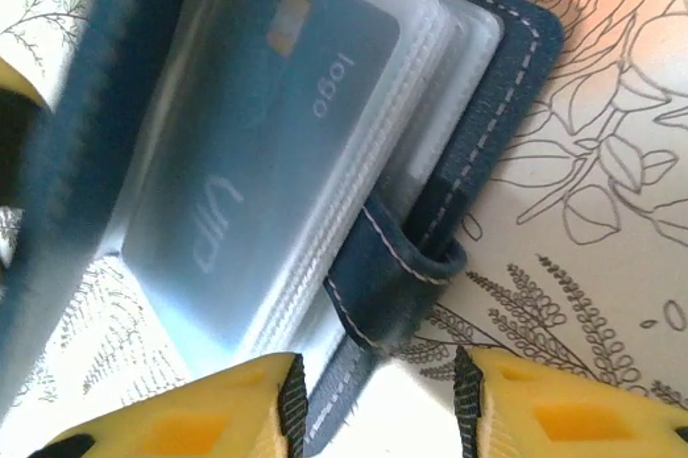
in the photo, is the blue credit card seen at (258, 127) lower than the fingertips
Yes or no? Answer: no
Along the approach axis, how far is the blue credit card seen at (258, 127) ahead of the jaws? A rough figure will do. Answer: around 3 cm
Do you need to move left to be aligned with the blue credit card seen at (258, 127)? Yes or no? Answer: yes
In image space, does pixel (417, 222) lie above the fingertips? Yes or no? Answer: yes
